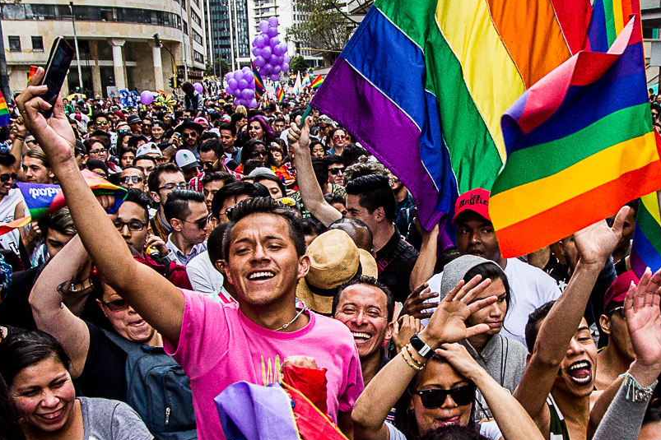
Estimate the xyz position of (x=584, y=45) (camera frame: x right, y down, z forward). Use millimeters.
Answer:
(998, -665, 3152)

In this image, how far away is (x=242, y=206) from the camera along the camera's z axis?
3.05 m

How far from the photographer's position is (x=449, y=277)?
13.1 ft

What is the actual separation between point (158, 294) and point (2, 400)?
597 millimetres

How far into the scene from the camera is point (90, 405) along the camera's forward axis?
2922 millimetres

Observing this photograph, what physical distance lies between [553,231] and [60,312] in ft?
7.47

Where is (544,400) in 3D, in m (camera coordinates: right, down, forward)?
(0.75, 0.63, 2.63)

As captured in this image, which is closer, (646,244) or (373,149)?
(646,244)

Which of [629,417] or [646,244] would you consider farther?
[646,244]

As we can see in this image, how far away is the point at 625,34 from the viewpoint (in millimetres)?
2652

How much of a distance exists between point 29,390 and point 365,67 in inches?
82.2

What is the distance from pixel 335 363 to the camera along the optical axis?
9.26ft

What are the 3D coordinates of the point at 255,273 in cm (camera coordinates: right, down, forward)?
(-26, 20, 279)

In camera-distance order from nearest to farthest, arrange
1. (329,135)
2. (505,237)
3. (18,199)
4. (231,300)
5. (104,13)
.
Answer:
(505,237) < (231,300) < (18,199) < (329,135) < (104,13)

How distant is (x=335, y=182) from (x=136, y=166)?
2.63 meters

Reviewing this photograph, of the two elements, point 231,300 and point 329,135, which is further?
point 329,135

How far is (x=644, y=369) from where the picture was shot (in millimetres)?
1994

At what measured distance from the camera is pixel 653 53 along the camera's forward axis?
1528 inches

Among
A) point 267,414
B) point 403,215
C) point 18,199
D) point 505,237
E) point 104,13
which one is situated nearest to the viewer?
point 267,414

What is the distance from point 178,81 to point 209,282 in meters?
69.2

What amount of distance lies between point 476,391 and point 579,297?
58 centimetres

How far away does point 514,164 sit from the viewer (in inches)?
101

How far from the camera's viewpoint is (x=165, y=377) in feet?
11.9
